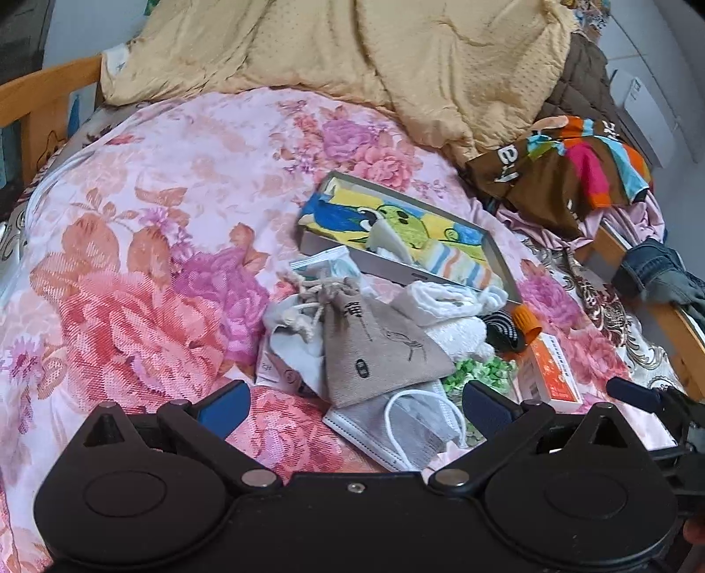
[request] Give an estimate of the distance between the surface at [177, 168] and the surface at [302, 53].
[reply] 0.54 m.
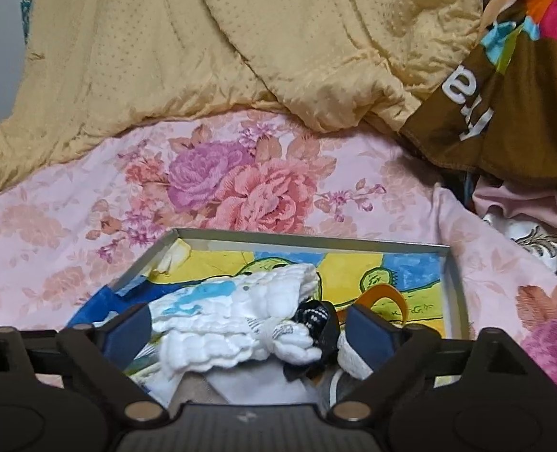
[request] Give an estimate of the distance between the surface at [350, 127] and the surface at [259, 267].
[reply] 0.29 m.
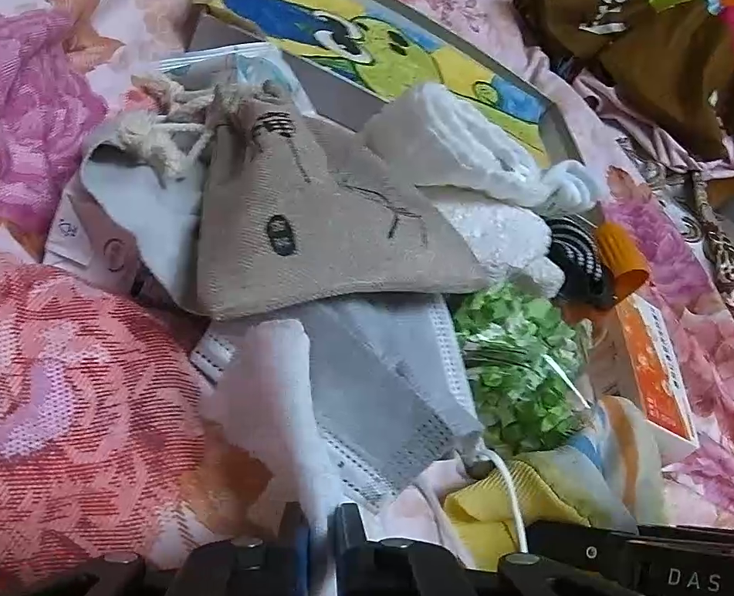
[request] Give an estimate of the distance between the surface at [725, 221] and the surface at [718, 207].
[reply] 0.09 m.
